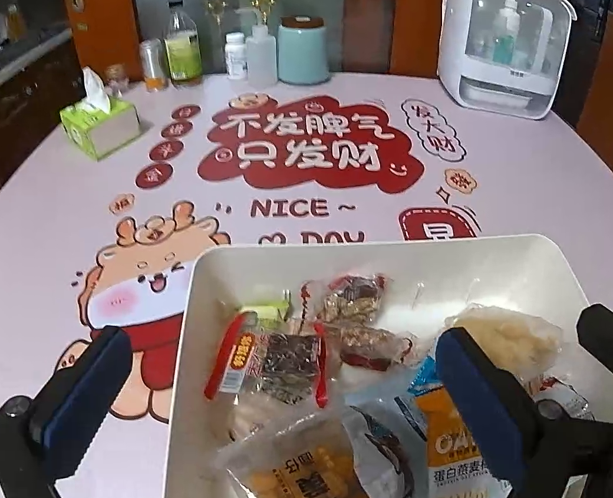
(1) Depth to the teal canister at 303,49, please. Round it.
Solution: It's 63 centimetres away.
(2) Now determine: the pale puffed snack bag at 513,335 or the green tissue box at 100,122, which is farther from the camera?
Solution: The farther one is the green tissue box.
(3) Estimate the distance between the camera and the orange-and-white oat bar at 454,471. Round it.
Solution: The camera is 17 centimetres from the orange-and-white oat bar at 454,471.
